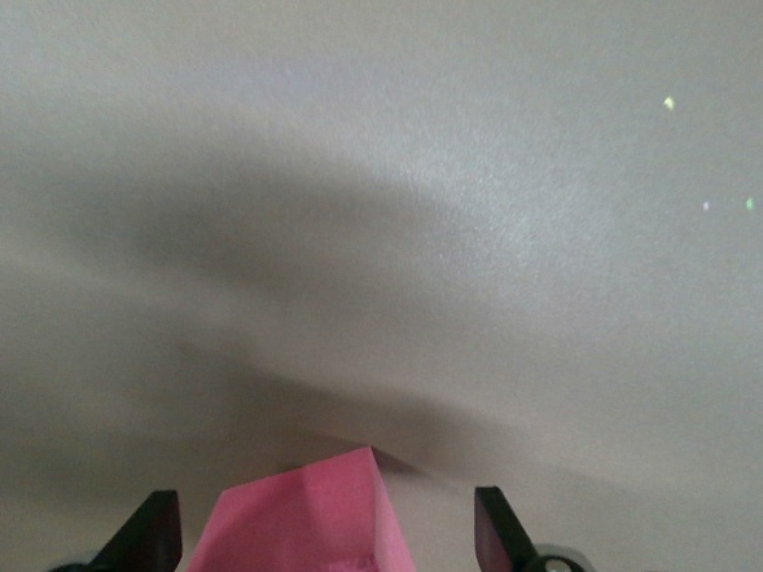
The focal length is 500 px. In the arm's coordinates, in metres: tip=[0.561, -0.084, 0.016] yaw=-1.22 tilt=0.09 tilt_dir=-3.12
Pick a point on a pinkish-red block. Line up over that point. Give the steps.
Pinkish-red block: pixel (307, 549)
Going straight down, the gripper lands at: (328, 494)
Offset right in the picture ≈ -0.002 m
Offset up in the picture ≈ 0.005 m (measured in the arm's xy plane; from this camera angle, the point appears below the landing spot)
Picture right, in the arm's axes = (cos(yaw), sin(yaw)) = (cos(-1.22), sin(-1.22)) = (0.344, -0.939)
Picture up, in the arm's axes = (-sin(yaw), cos(yaw)) = (0.939, 0.344)
Move = offset right × picture right + offset up × picture up = -0.002 × (0.344, -0.939) + 0.005 × (0.939, 0.344) = (0.004, 0.004) m
New position = tip + move = (0.561, -0.084) + (0.004, 0.004) = (0.565, -0.080) m
Length of the move = √(0.004² + 0.004²) = 0.006 m
Lined up before moving (within 0.02 m)? 0.006 < 0.02, so yes
